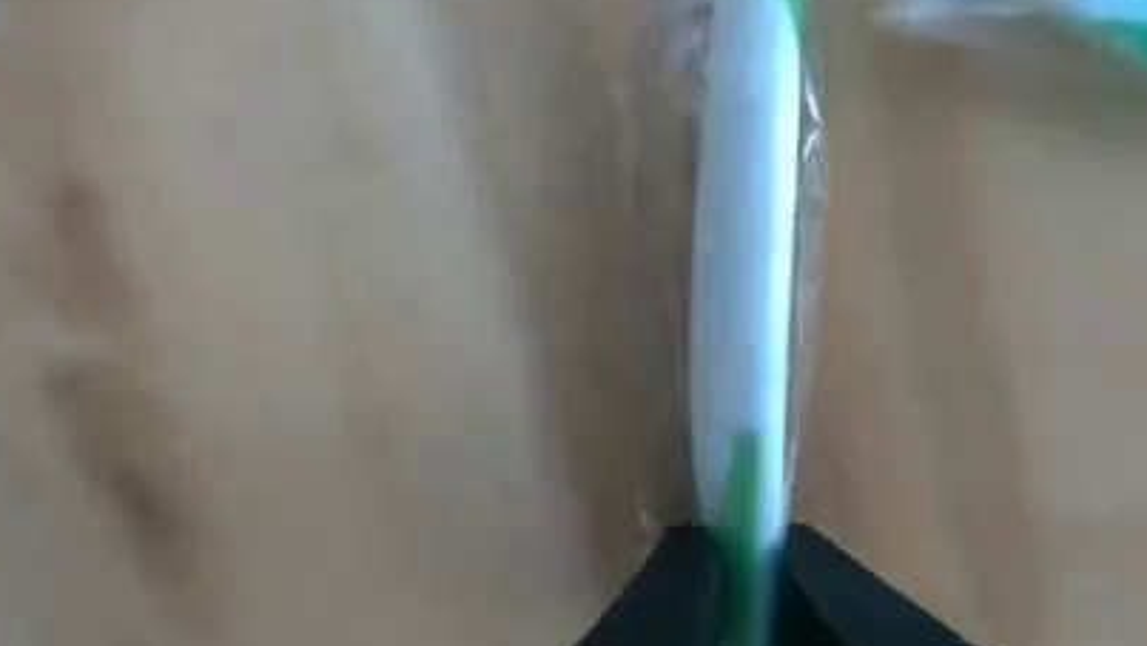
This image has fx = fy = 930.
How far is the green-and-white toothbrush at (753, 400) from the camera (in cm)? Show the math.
Physical size ≈ 1.1 cm
Edge pixels: (690, 399), (790, 402)
Apparent size = √((790 − 690)² + (402 − 399)²) = 100 px
Distance from the camera = focal length × physical size / apparent size = 930 × 1.1 / 100 = 10.2 cm
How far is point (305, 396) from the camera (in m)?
0.10
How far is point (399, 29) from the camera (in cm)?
9.7
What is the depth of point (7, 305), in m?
0.10
